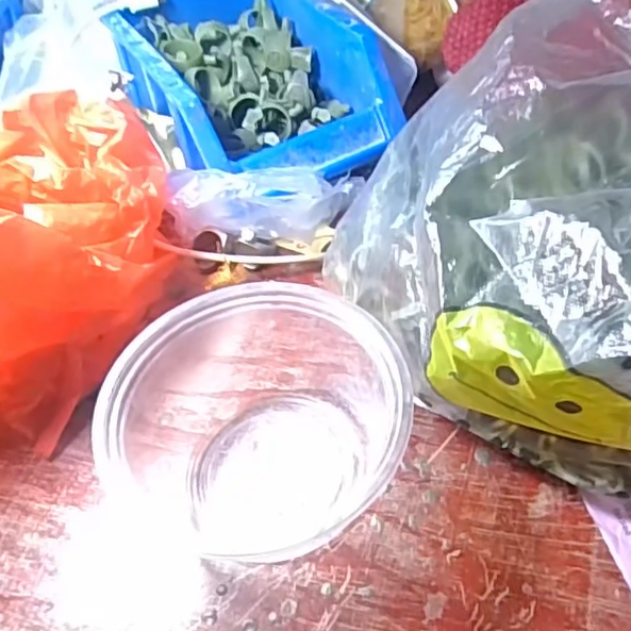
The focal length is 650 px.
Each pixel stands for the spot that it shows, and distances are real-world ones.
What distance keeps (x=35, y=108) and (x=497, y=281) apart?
238mm

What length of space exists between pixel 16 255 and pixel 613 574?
0.865 ft

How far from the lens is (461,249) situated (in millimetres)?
244

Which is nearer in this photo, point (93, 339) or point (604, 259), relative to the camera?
point (604, 259)

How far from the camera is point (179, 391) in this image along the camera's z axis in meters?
0.324

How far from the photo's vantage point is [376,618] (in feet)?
0.809

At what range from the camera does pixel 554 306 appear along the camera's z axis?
0.211 metres

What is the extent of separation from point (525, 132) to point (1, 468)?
271 mm

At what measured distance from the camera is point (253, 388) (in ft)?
1.056

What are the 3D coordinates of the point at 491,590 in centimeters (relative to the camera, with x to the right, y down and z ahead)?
(6.8, 10.6, 24.8)

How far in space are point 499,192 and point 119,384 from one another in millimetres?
163

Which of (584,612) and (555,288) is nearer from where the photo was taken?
(555,288)

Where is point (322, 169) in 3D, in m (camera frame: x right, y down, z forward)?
(0.004, -0.084, 0.375)

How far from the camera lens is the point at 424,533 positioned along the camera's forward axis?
0.870ft

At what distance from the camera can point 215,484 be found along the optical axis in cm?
29.0

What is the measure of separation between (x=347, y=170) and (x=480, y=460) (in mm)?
186

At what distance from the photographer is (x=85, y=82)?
435mm

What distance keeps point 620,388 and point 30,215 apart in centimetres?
24.1

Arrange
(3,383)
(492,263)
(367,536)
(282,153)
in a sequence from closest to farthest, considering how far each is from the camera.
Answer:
(492,263), (367,536), (3,383), (282,153)

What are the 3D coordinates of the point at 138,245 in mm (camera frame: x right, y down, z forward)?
(-83, -33, 309)

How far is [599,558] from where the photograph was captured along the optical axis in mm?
252

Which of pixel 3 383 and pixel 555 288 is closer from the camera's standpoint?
pixel 555 288

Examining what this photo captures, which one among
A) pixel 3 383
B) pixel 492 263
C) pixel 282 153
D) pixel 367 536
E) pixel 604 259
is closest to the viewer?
pixel 604 259
